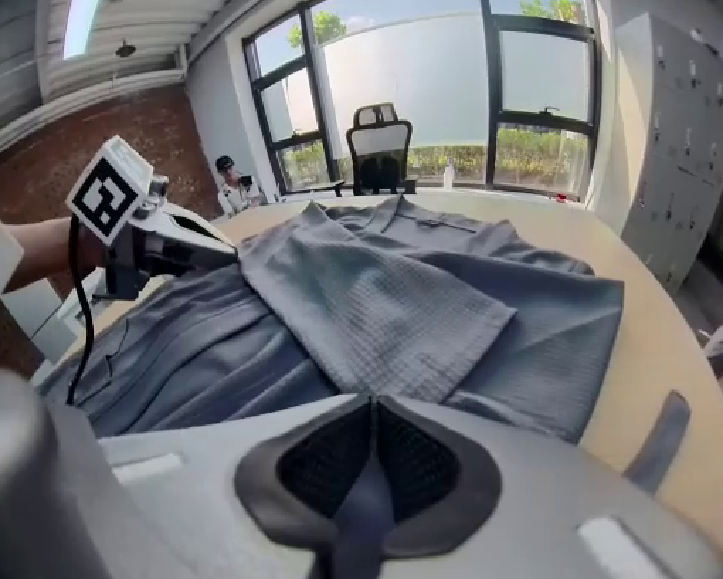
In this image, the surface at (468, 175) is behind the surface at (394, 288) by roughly 159.2 centimetres.
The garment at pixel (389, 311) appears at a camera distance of 16.0 centimetres.
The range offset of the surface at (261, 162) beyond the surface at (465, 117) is 95.0 centimetres.
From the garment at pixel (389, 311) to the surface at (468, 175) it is 220.1 centimetres.
